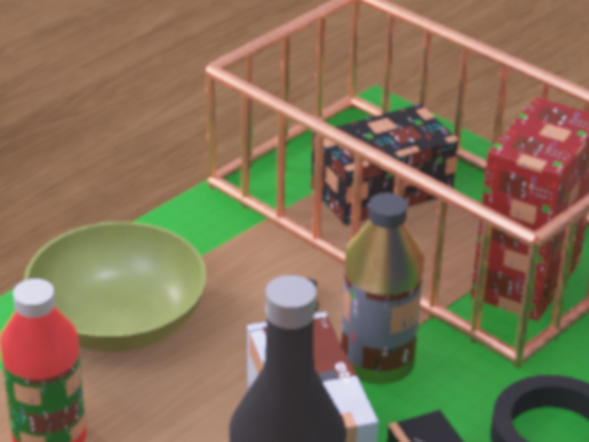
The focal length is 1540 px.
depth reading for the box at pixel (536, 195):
4.3 ft
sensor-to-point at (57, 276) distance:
4.5 ft
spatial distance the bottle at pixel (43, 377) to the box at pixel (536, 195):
1.4 ft
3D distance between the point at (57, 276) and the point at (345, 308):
0.9 ft
